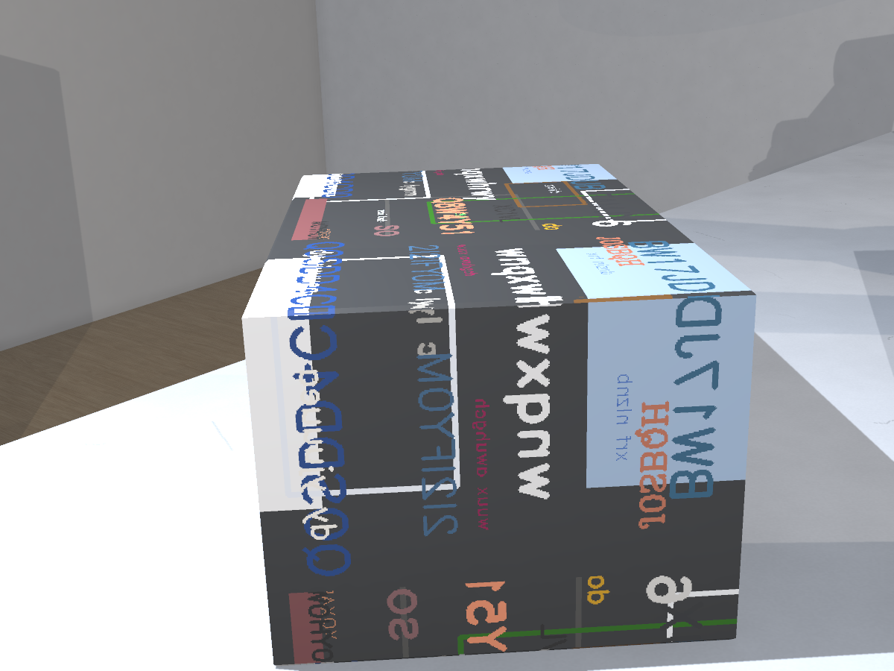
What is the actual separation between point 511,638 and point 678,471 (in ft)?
0.16

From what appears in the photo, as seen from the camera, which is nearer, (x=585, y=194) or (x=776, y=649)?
(x=776, y=649)

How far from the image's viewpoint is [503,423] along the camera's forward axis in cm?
20.4

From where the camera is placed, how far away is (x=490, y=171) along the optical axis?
333 mm

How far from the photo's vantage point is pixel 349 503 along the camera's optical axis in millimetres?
207

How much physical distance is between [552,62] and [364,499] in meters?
3.69

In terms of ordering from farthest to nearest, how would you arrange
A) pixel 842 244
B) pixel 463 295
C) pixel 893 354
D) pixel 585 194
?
pixel 842 244 > pixel 893 354 > pixel 585 194 > pixel 463 295

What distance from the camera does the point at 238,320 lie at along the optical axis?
3.56 meters

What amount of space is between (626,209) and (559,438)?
88 mm

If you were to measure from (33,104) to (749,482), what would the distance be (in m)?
3.37

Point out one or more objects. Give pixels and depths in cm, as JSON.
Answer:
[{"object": "box", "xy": [495, 418], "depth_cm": 20.3}]

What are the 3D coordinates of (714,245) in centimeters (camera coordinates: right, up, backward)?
(13.5, 4.5, -54.7)

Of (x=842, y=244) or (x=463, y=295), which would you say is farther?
(x=842, y=244)

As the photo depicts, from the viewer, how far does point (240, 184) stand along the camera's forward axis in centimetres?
406.5

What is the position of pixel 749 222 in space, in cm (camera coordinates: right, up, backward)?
(16.6, 6.2, -59.6)

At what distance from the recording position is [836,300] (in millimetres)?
450

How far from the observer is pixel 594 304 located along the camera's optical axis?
7.79 inches

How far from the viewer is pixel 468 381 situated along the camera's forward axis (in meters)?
0.20
